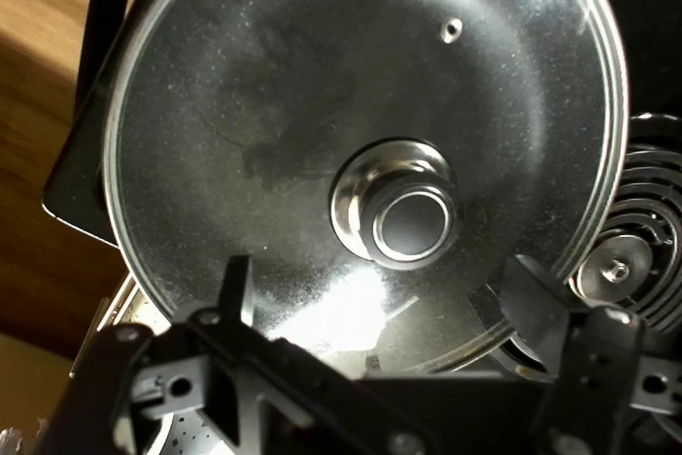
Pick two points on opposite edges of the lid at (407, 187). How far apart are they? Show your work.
Actual span ≈ 26.7 cm
Edge pixels: (105, 187), (615, 187)
Span in the image = 615 - 105 = 510 px
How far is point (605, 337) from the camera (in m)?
0.11
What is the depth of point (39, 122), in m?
1.09
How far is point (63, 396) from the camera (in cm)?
8.9
